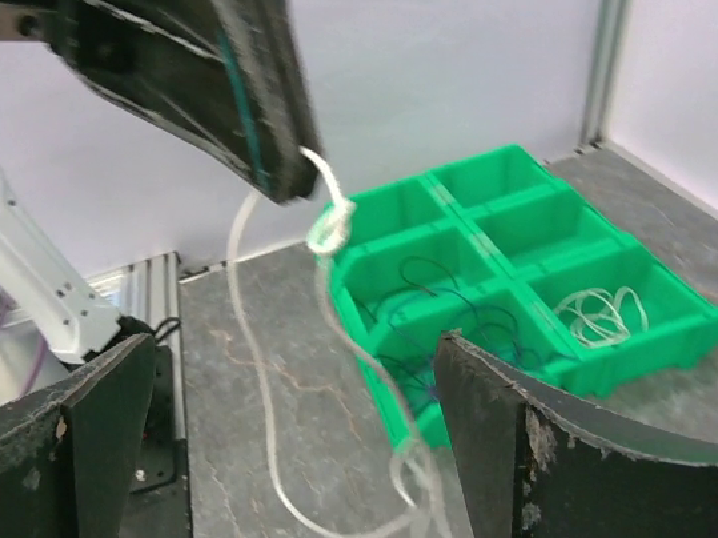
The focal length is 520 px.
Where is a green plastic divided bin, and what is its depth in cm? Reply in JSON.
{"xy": [472, 245], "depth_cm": 59.4}
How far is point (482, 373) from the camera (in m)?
0.112
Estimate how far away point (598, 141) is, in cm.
85.5
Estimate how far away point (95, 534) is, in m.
0.105
